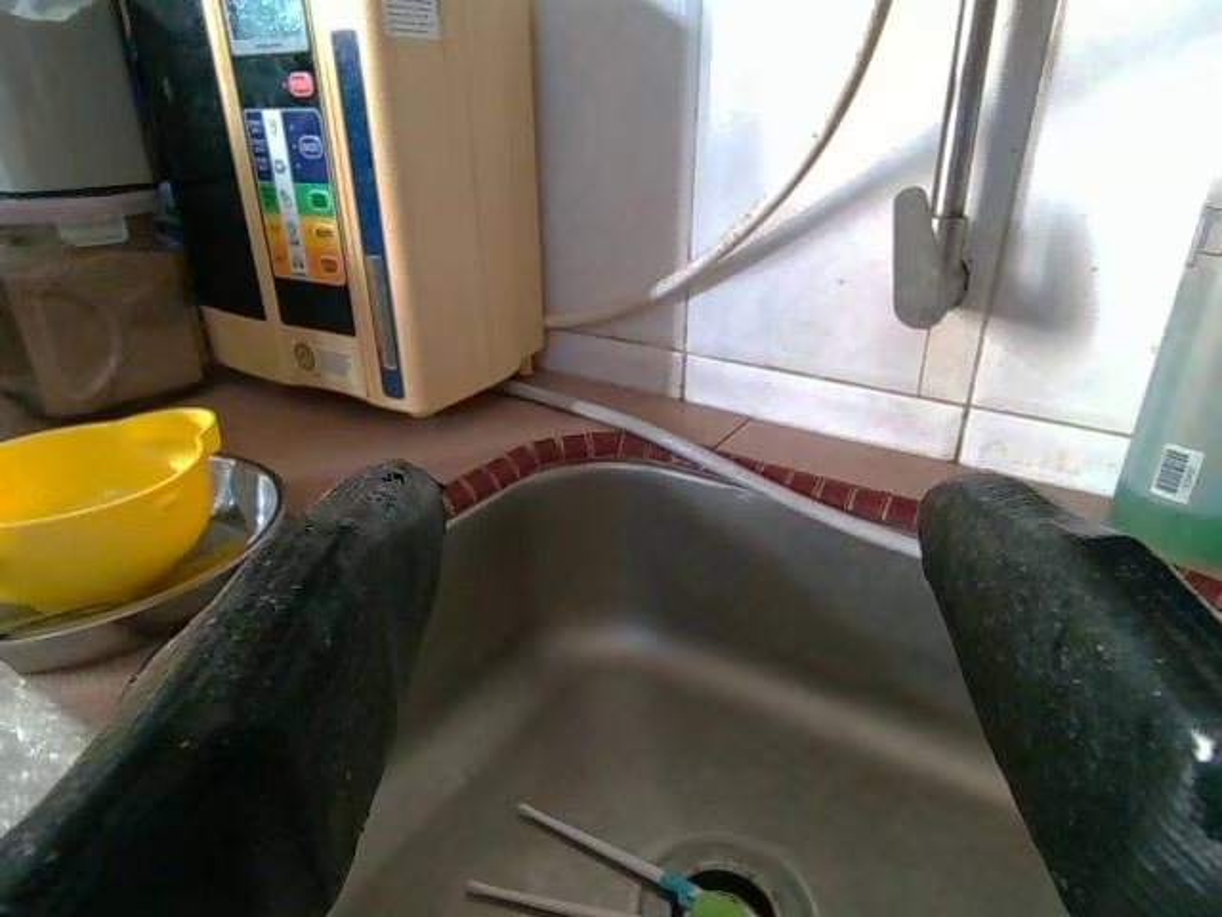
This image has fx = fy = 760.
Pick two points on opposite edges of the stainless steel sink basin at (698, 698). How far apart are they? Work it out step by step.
True size ≈ 21.4 cm
Edges: (698, 478), (698, 870)
Size in pixels = 870 − 478 = 392 px
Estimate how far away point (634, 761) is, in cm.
45.9
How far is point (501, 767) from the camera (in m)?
0.46
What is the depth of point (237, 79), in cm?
44.6
